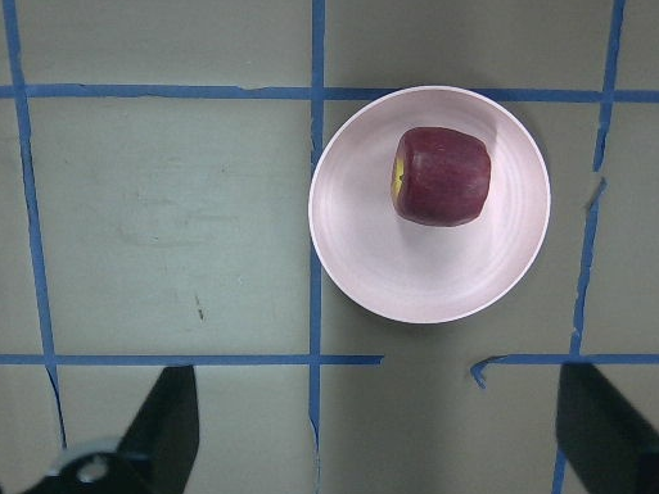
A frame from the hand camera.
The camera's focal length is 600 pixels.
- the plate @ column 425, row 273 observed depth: 0.528 meters
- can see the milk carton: N
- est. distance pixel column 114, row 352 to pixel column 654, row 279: 0.491 meters
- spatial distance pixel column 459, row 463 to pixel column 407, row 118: 0.337 meters
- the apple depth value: 0.428 meters
